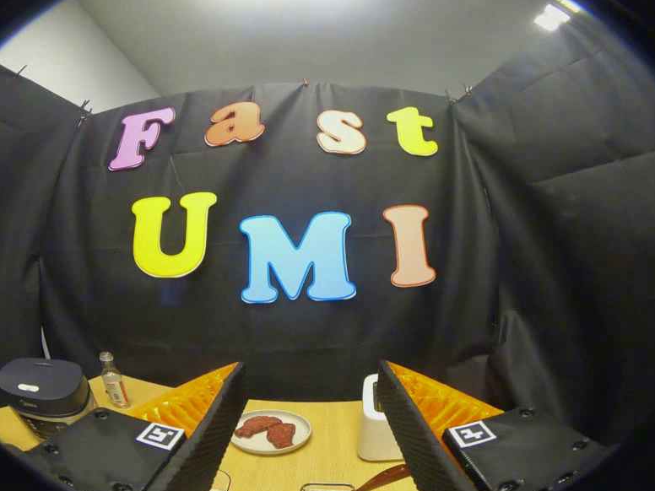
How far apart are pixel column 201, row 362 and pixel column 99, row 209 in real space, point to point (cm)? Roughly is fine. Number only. 73
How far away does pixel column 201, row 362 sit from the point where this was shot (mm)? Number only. 723
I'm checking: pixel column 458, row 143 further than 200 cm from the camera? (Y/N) N
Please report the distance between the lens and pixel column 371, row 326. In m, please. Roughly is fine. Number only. 0.81
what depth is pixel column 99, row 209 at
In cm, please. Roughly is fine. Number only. 72
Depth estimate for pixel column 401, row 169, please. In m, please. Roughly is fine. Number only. 0.93
